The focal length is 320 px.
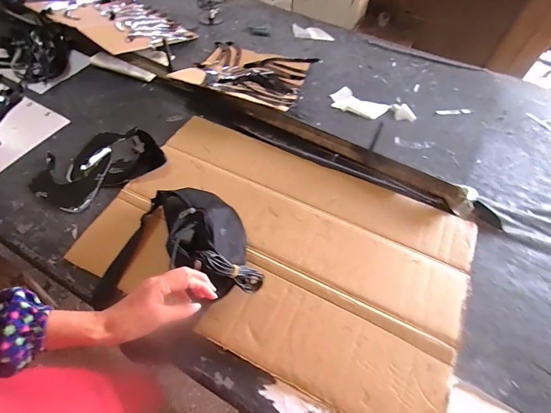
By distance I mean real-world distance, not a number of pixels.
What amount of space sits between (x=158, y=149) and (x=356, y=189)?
533mm

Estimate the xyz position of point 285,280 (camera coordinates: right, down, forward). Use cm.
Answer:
(2.0, 15.1, 64.4)

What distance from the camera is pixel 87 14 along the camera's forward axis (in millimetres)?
1193

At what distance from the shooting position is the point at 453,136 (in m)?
0.928

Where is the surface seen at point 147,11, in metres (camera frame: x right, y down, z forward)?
(-0.523, -0.796, 1.290)

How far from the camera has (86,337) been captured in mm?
360

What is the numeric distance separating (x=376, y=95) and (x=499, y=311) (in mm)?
712

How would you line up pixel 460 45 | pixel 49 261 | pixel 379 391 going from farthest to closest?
1. pixel 460 45
2. pixel 49 261
3. pixel 379 391

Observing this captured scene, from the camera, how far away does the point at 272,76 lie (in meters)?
1.055

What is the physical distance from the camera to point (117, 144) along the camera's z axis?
0.848 m

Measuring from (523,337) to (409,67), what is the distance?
0.906m

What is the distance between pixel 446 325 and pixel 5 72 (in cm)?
149.1

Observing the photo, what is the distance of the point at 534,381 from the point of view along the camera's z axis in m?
0.575

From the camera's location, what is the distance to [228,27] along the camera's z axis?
1234 millimetres

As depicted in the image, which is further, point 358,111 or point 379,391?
point 358,111

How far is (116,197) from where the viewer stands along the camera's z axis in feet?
2.466

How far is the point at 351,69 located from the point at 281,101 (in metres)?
0.336

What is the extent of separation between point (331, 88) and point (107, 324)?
3.080 ft

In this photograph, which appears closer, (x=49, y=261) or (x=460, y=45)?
(x=49, y=261)

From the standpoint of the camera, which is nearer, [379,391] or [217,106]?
[379,391]

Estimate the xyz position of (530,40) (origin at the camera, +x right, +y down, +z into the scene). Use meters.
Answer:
(1.409, -0.918, 1.745)

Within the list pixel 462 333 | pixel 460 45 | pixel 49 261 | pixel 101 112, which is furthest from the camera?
pixel 460 45

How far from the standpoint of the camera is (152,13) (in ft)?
4.207
